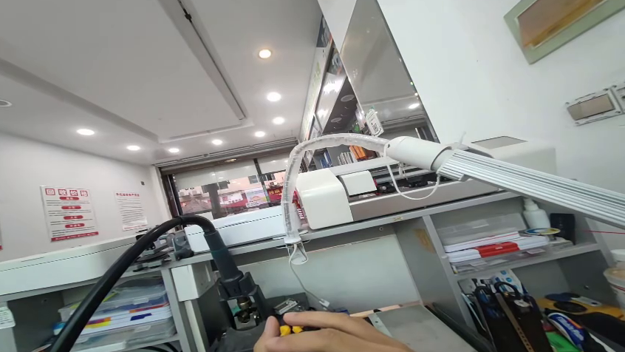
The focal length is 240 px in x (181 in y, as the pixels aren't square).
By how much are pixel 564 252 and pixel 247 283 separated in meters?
0.65

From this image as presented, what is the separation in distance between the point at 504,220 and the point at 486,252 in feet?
0.36

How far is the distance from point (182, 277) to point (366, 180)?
1.485 ft

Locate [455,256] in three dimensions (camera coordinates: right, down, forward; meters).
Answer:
(0.280, 0.210, 0.478)

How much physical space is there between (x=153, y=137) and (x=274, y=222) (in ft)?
12.11

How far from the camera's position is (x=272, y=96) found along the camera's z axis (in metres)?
2.75

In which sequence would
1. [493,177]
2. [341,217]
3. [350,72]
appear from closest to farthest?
[493,177]
[341,217]
[350,72]

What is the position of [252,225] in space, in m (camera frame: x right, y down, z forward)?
(-0.122, 0.134, 0.463)

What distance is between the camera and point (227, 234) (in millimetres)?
454

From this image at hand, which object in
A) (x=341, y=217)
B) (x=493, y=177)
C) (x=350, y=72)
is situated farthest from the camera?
(x=350, y=72)

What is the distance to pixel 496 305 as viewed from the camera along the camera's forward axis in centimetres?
42.5

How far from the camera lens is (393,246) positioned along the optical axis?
65.8cm

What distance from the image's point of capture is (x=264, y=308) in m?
0.44

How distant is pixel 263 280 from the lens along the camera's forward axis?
63.7 cm

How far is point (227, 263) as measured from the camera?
42.4cm

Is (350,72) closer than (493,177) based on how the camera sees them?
No

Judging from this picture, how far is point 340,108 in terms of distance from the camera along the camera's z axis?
5.643 feet

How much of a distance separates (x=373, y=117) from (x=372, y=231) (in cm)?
75.2

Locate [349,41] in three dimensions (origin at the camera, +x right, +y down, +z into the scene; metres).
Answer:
(0.164, -0.802, 1.118)

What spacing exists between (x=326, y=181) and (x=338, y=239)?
276 mm

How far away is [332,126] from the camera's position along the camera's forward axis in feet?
6.63
